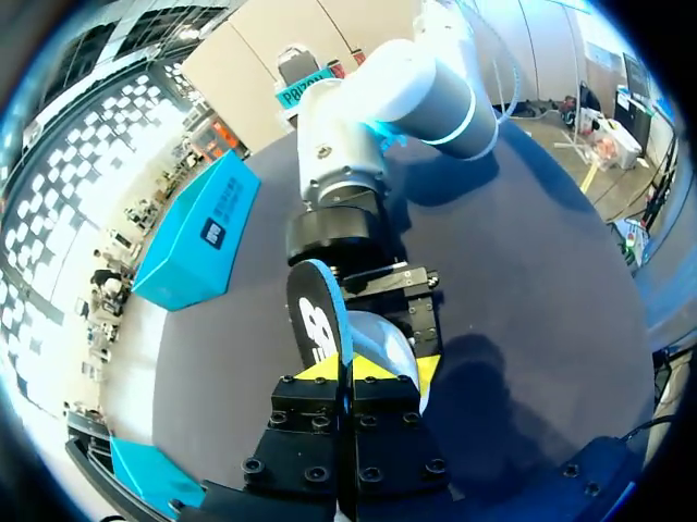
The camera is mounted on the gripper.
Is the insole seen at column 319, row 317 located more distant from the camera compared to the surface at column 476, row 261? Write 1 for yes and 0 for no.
0
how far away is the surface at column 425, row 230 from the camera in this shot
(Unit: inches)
The surface at column 425, row 230 sits about 11.1 in away.
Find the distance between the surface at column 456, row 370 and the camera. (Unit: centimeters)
I'd say 18.6 cm.
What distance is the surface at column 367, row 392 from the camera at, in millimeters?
Around 79 mm.
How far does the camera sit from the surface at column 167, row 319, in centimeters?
Somewhere near 50.4 cm.
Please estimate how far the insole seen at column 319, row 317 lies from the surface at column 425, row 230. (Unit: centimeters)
The distance is about 20.9 cm.
